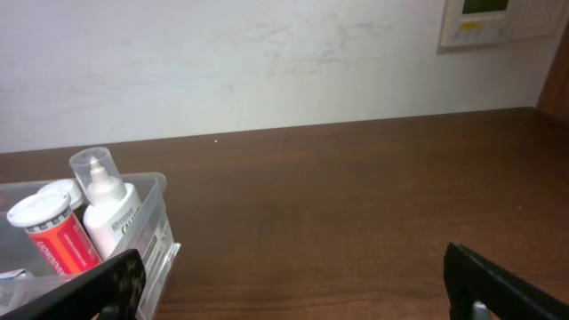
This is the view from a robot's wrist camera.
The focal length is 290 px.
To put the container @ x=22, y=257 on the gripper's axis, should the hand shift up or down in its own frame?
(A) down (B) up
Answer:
A
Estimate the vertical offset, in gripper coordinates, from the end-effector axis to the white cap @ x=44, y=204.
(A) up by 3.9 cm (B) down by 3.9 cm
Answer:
B
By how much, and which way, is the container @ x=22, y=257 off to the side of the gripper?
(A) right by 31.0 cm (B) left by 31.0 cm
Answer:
B
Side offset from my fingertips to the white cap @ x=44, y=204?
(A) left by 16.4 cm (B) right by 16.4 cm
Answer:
A
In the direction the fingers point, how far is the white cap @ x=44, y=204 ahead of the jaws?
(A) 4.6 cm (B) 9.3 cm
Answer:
B
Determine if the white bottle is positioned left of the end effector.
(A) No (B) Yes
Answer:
B
